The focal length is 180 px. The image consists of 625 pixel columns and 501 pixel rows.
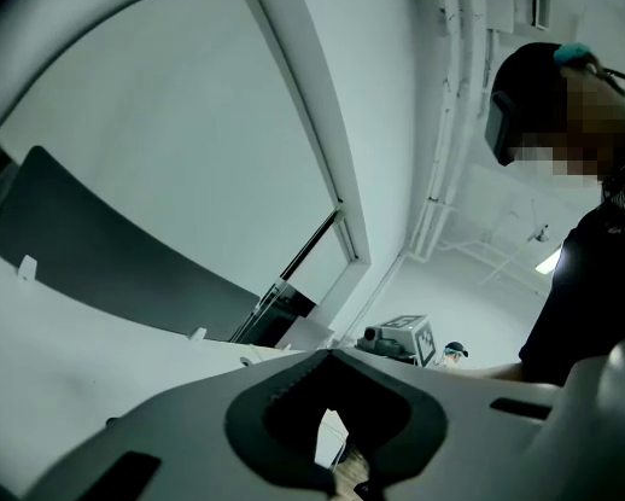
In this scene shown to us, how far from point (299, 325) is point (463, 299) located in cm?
286.1

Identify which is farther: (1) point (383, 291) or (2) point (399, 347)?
(1) point (383, 291)

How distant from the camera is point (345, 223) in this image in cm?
138.5

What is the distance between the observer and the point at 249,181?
670mm

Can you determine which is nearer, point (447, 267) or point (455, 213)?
point (455, 213)

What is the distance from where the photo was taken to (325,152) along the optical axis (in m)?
0.893

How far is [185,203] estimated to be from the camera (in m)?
0.530

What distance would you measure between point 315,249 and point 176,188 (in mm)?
929

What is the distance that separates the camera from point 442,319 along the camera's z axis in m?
2.330

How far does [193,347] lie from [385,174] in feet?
4.618

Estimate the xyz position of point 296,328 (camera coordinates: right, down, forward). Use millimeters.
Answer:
(-101, 461, 1016)

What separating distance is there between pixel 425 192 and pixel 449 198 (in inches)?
14.18

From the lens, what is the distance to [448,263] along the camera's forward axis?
2701 millimetres

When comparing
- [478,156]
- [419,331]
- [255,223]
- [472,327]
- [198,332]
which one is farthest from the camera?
[472,327]

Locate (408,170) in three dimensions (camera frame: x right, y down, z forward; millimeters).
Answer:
(896, -773, 1533)

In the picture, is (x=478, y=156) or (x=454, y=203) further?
(x=454, y=203)

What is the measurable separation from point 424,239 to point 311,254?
200.0 centimetres

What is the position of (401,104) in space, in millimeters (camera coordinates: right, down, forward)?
(557, -973, 946)

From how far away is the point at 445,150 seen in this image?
4.092 feet

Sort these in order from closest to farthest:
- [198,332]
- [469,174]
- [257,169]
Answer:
[198,332] < [257,169] < [469,174]

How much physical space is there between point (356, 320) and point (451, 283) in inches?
69.24

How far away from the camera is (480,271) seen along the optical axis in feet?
7.925

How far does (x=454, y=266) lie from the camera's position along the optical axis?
8.670 ft
